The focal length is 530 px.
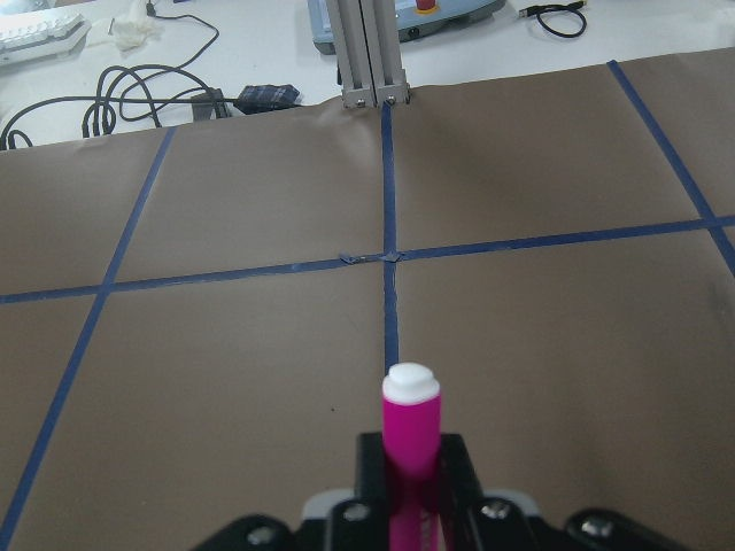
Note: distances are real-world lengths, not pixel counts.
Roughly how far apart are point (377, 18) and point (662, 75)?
28.7 cm

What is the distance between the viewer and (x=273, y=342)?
39.3 cm

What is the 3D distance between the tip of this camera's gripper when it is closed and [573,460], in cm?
18.5

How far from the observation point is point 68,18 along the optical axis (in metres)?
0.987

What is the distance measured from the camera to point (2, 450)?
37.0cm

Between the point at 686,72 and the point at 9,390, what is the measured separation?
66.3 centimetres

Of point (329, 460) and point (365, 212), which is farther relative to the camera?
point (365, 212)

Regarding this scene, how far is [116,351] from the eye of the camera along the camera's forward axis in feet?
1.348

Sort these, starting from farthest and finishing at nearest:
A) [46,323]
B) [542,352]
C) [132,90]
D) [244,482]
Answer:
[132,90]
[46,323]
[542,352]
[244,482]

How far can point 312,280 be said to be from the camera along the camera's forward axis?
426 mm

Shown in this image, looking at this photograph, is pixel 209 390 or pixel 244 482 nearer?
pixel 244 482

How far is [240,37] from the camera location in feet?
2.959

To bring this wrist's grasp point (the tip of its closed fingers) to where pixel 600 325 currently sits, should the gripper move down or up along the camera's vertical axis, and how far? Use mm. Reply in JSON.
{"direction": "up", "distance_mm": 24}

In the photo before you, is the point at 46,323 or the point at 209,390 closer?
the point at 209,390

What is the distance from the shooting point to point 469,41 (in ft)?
2.569

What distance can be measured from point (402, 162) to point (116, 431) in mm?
326

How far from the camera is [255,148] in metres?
0.556

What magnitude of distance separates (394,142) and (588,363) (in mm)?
286

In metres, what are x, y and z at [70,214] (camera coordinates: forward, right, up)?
(0.534, -0.300, 0.062)

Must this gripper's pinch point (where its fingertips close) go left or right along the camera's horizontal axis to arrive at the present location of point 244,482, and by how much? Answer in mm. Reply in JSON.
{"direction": "left", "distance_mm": 89}

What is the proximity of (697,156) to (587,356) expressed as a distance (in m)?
0.228

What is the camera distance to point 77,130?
76.5 cm

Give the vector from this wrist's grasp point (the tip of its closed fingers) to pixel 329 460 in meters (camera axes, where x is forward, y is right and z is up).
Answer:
(0.168, -0.037, -0.056)

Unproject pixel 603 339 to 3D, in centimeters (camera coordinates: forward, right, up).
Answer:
(35.1, 15.4, -4.2)

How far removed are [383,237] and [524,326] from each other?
14.0 cm

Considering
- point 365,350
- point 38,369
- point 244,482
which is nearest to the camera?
point 244,482

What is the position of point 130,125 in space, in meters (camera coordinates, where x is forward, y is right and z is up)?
(0.743, -0.333, 0.209)
